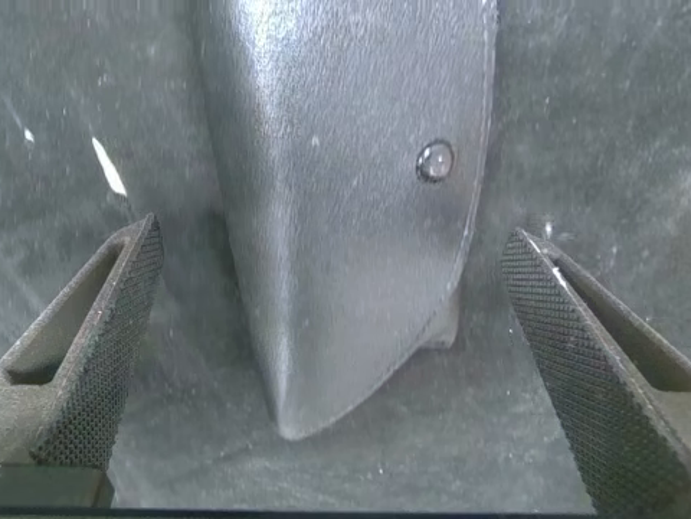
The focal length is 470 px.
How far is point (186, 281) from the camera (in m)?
0.156
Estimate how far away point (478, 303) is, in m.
0.167
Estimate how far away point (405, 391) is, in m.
0.190
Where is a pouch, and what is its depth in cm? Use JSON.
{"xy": [343, 172], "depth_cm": 10.6}
